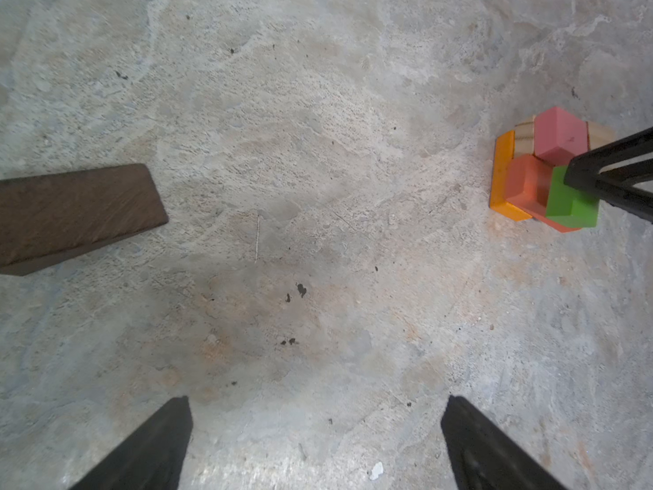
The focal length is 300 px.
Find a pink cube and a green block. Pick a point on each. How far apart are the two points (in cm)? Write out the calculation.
Pink cube: at (560, 136), depth ~ 19.4 cm
Green block: at (572, 206), depth ~ 17.9 cm
Offset across the image ~ 4.5 cm
Depth offset = 19.4 - 17.9 = 1.5 cm
Total distance = sqrt(offset across the image**2 + depth offset**2) = sqrt(4.5**2 + 1.5**2) = 4.7 cm
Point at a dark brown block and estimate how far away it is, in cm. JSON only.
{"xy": [32, 221], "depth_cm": 11.3}
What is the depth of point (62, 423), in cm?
12.2
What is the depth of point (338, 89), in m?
0.191
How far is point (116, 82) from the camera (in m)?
0.147
